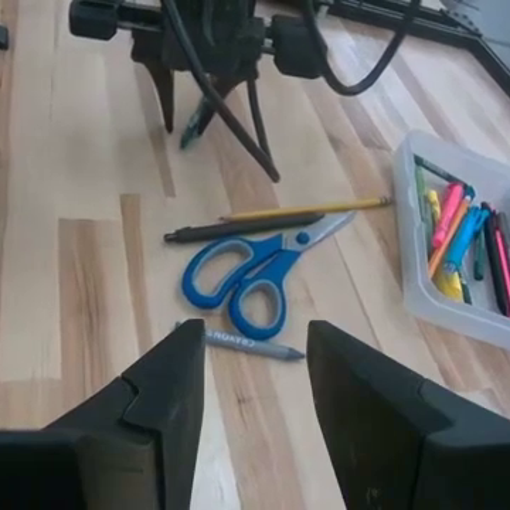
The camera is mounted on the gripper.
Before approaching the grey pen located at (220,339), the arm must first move 0.7 cm to the left and 9.4 cm down.
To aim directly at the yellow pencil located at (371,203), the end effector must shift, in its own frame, down.
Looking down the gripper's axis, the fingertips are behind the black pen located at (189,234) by 21.8 cm.
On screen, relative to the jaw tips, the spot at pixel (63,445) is lower.
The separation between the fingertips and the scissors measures 23.3 cm.
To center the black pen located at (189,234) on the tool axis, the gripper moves 2.9 cm to the left and 4.4 cm down.
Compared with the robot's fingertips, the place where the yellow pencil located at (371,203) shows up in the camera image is higher.
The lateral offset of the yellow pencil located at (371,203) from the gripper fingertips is 13.5 cm to the right.
